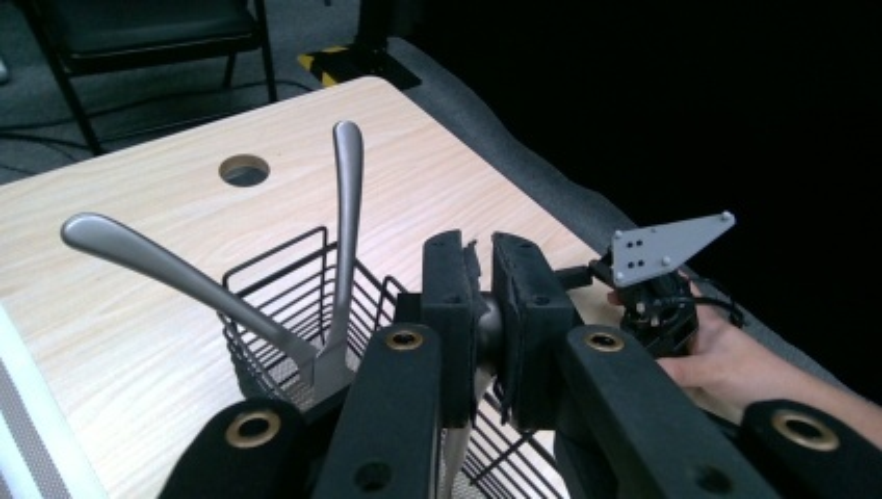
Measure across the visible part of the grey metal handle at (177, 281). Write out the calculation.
Real span ≈ 13.2 cm
Edge pixels: (69, 219), (312, 359)
Span in pixels = √((312 − 69)² + (359 − 219)²) = 280 px
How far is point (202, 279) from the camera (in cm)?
21.7
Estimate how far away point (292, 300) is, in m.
0.386
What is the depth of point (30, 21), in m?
0.852
